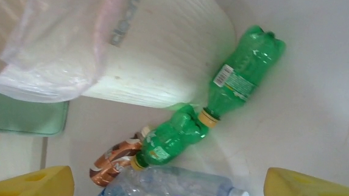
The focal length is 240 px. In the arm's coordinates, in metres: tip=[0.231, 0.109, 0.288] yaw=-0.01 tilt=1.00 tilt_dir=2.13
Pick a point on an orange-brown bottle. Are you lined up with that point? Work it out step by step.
Orange-brown bottle: at (115, 160)
Where the gripper would land if lowered straight down: (311, 175)
Error right in the picture ≈ -0.322 m
Error up in the picture ≈ 0.024 m
Picture right, in the arm's axes = (cos(yaw), sin(yaw)) = (cos(-0.01), sin(-0.01)) = (1.000, -0.010)
Picture up, in the arm's axes = (-sin(yaw), cos(yaw)) = (0.010, 1.000)
Move = error right × picture right + error up × picture up = -0.322 × (1.000, -0.010) + 0.024 × (0.010, 1.000) = (-0.322, 0.027) m
New position = tip + move = (0.231, 0.109) + (-0.322, 0.027) = (-0.091, 0.136) m
Distance to move = √((-0.322)² + 0.027²) = 0.323 m
Lined up (within 0.02 m)? 0.323 ≥ 0.02, so no
